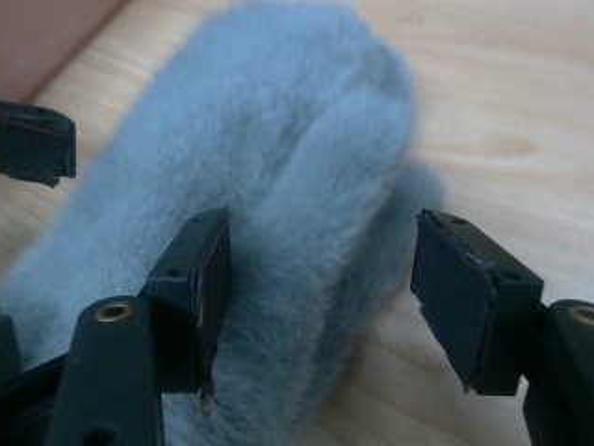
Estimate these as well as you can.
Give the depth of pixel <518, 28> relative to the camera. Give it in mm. Roughly 194 millimeters.
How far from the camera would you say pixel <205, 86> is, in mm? Roughly 140 millimeters.
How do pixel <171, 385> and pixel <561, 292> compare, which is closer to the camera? Pixel <171, 385>.
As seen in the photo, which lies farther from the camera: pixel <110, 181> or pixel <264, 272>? Pixel <110, 181>.
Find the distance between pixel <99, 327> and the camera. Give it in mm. Roughly 61 millimeters.
